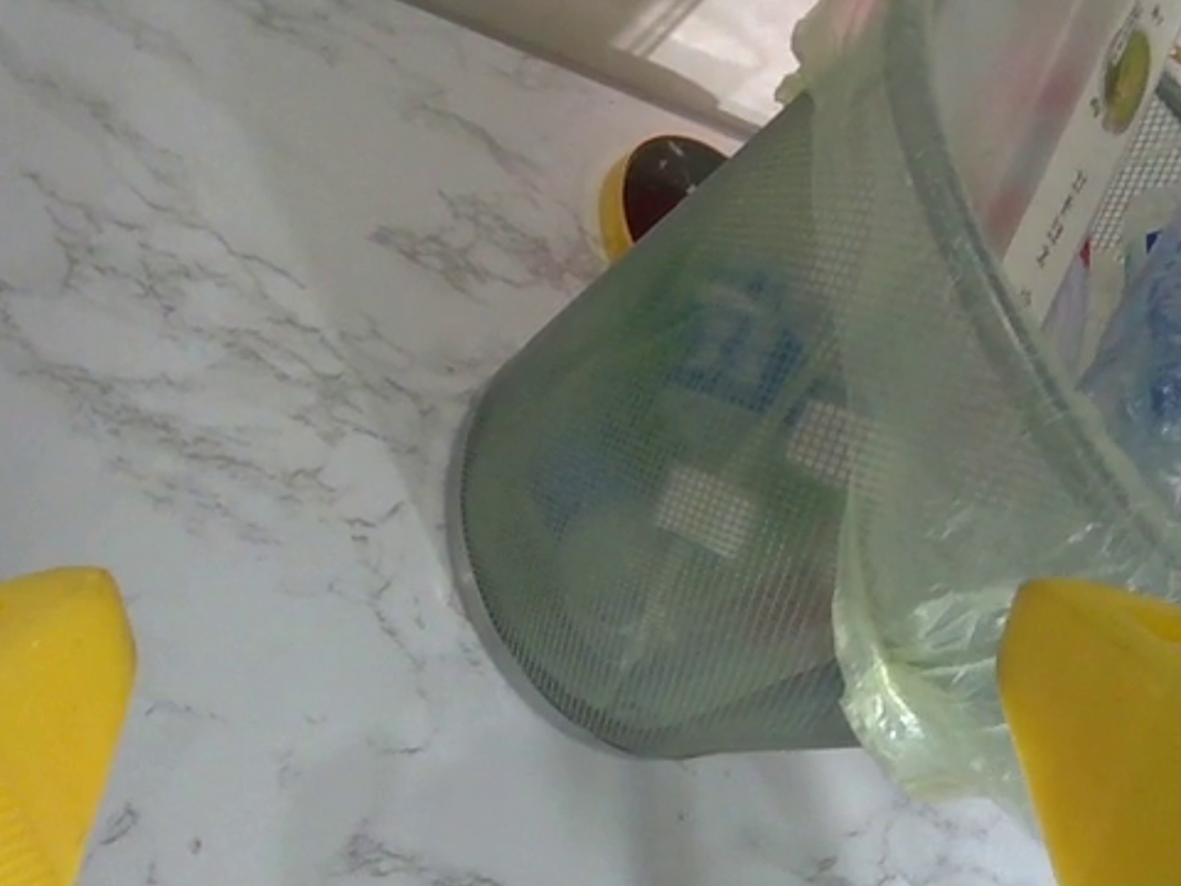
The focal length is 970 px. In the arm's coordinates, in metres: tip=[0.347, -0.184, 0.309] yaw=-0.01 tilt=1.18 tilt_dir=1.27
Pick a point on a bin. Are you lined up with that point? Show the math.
Bin: pixel (756, 500)
Spot straight below the gripper: (30, 823)
Gap right in the picture ~ 0.145 m
Gap up in the picture ~ 0.084 m
Picture right, in the arm's axes = (cos(yaw), sin(yaw)) = (cos(-0.01), sin(-0.01)) = (1.000, -0.010)
Picture up, in the arm's axes = (-sin(yaw), cos(yaw)) = (0.010, 1.000)
Move = gap right * picture right + gap up * picture up = 0.145 * (1.000, -0.010) + 0.084 * (0.010, 1.000) = (0.146, 0.083) m
Target = tip + move = (0.347, -0.184) + (0.146, 0.083) = (0.493, -0.101) m
Distance to move = sqrt(0.146**2 + 0.083**2) = 0.168 m
Lined up (within 0.02 m)? 0.168 >= 0.02, so no
